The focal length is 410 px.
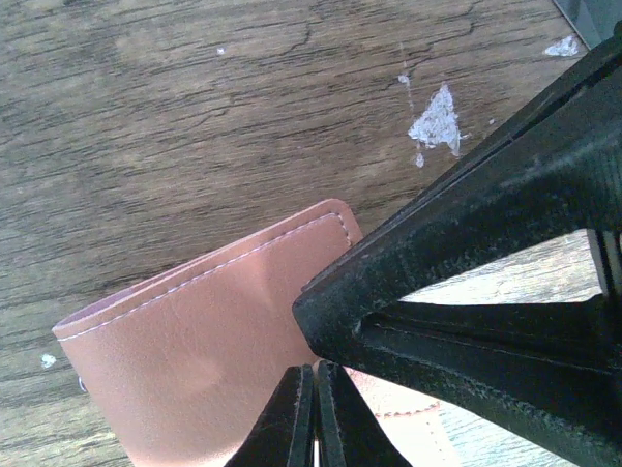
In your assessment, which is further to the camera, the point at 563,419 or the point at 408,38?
the point at 408,38

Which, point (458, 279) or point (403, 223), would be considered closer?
point (403, 223)

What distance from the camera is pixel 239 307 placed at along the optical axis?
0.094 meters

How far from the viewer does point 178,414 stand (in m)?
0.094

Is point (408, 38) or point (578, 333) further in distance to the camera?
point (408, 38)

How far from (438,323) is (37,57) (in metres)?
0.109

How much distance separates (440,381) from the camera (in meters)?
0.074

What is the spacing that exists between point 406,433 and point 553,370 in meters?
0.054

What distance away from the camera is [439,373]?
73 mm

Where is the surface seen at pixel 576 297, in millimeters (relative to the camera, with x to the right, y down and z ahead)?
(86, 21, 128)

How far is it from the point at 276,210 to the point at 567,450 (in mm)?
79

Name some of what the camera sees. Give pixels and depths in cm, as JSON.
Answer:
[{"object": "white scuff", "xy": [437, 122], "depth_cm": 11.2}]

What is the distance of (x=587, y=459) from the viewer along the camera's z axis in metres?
0.061

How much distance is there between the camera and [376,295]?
7.3 cm

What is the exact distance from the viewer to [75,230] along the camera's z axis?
0.102 meters

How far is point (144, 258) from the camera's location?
10.6 centimetres

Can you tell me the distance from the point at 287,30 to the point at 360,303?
7.1 centimetres

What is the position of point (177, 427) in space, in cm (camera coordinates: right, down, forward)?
(-3.2, 4.6, 9.5)
